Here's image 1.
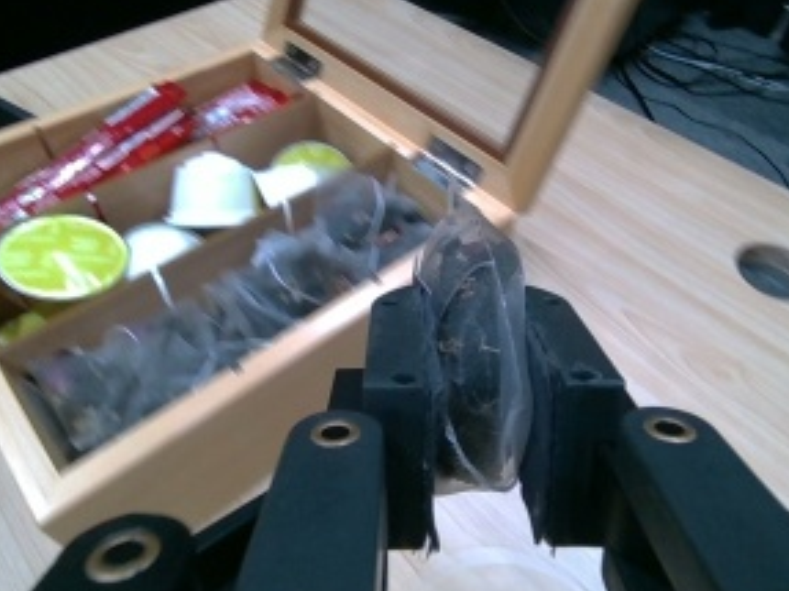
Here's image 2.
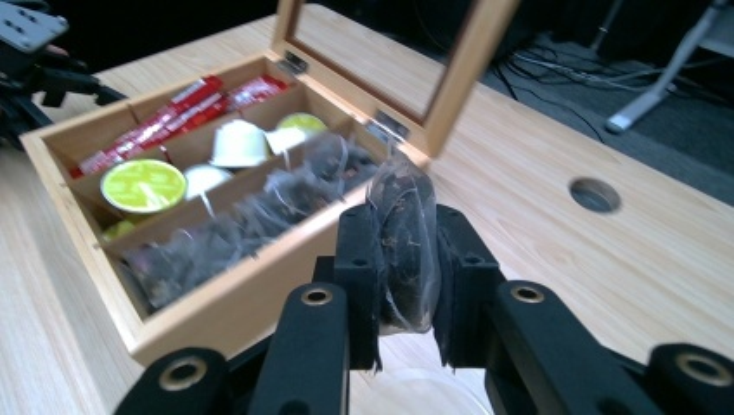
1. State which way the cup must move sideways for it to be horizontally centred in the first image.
right
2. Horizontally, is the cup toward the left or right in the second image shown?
left
